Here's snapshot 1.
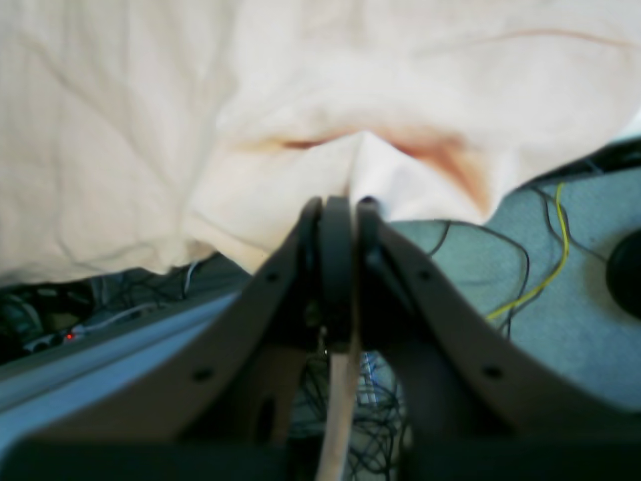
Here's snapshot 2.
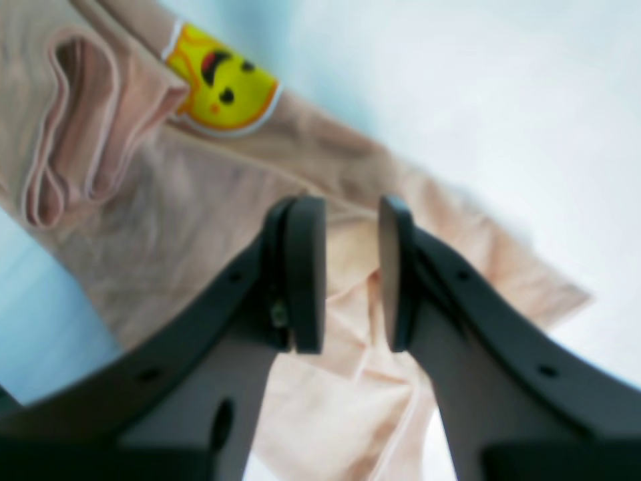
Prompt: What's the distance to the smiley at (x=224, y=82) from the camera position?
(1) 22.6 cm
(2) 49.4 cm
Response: 1

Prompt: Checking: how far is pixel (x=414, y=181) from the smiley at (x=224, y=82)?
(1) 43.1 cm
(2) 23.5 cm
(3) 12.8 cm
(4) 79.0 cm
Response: 3

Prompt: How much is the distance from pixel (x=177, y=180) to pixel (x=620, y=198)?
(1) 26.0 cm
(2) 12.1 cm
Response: 1

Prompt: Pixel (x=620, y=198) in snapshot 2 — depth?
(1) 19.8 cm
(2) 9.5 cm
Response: 1

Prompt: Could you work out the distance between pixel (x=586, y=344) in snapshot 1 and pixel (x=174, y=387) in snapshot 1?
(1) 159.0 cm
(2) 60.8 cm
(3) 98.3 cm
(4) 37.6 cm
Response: 3

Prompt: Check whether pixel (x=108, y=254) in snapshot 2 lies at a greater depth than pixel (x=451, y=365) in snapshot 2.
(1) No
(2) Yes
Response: 2

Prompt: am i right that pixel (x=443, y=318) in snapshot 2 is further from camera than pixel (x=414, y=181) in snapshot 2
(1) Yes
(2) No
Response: 2

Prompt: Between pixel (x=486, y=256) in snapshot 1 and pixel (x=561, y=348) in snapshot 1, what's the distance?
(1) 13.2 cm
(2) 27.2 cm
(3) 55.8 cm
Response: 2

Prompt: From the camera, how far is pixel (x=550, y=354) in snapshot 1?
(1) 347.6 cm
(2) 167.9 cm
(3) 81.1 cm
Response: 3

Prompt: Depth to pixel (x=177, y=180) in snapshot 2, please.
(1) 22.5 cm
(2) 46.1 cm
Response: 1

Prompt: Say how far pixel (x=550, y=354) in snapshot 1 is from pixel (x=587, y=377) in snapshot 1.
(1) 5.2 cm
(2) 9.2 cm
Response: 2

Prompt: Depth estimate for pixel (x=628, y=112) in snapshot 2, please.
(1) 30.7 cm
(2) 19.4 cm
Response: 2

